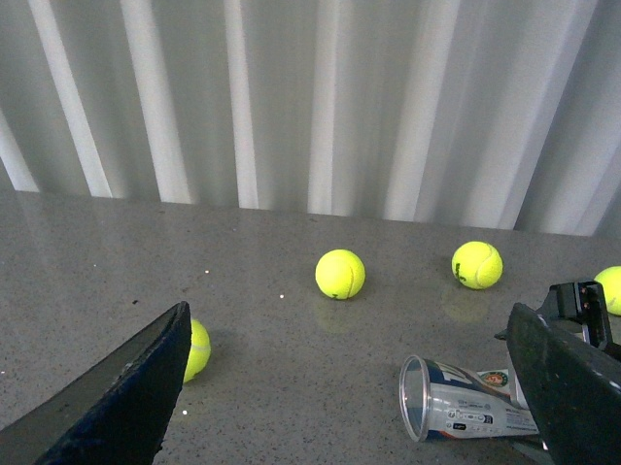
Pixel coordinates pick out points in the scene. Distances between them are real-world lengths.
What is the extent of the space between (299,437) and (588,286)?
11.06 inches

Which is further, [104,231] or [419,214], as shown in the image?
[419,214]

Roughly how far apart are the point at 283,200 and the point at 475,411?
0.540 m

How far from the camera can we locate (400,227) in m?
0.740

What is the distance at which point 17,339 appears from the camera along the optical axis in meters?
0.456

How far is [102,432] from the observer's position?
6.4cm

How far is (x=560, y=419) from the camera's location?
81mm

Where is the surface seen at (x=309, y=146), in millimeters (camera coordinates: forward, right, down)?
(709, -2, -157)

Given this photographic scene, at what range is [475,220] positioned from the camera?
0.752m

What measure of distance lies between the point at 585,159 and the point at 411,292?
0.403m

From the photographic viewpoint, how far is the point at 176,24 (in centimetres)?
62.5

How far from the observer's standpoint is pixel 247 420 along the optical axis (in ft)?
1.242

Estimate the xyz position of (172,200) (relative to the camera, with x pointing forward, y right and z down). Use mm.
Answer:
(794, -282, -66)

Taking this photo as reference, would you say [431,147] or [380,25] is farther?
[431,147]

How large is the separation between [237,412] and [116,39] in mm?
627

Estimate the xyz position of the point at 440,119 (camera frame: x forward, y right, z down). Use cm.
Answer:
(65.2, 21.9, -18.9)

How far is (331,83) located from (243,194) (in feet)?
0.899

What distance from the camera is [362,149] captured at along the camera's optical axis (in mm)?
708

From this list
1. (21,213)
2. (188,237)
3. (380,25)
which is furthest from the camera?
(21,213)

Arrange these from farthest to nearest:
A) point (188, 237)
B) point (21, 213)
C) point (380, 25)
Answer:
1. point (21, 213)
2. point (188, 237)
3. point (380, 25)

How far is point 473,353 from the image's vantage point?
1.537 ft

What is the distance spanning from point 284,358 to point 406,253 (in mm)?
305
